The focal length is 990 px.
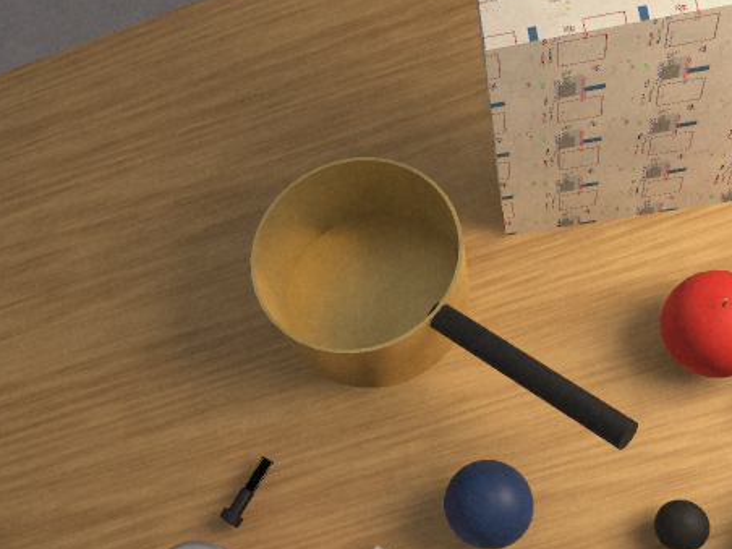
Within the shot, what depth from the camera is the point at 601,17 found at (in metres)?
0.62

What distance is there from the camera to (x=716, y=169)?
31.03 inches

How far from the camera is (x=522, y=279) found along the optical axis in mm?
845

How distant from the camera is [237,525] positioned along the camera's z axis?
789 millimetres

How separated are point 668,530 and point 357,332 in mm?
294

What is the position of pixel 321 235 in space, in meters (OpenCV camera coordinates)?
(-0.041, -0.035, 0.893)

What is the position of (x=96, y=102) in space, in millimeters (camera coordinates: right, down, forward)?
(-276, -176, 1008)

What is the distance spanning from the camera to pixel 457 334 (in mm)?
732

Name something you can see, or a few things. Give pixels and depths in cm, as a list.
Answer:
- ball (488, 504): 70.7 cm
- box (637, 72): 66.3 cm

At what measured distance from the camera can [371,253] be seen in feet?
2.88

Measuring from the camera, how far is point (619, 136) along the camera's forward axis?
73.3 cm

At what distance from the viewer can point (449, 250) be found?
86.4cm
